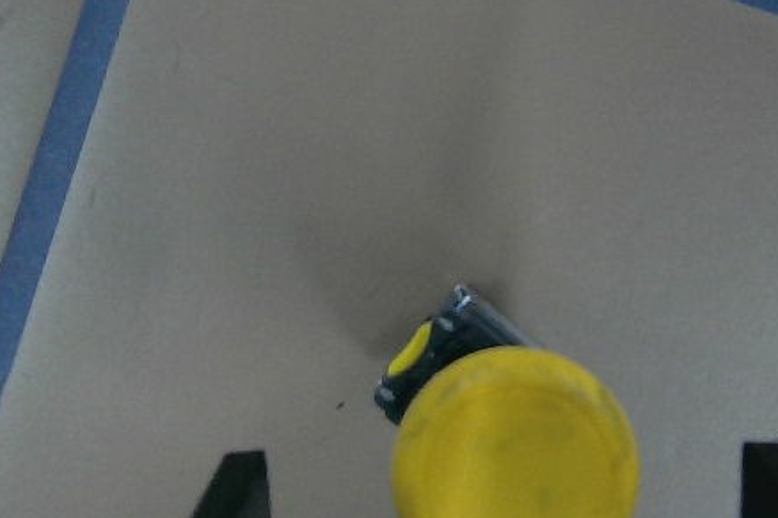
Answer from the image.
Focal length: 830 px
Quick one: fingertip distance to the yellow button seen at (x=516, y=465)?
1.6 in
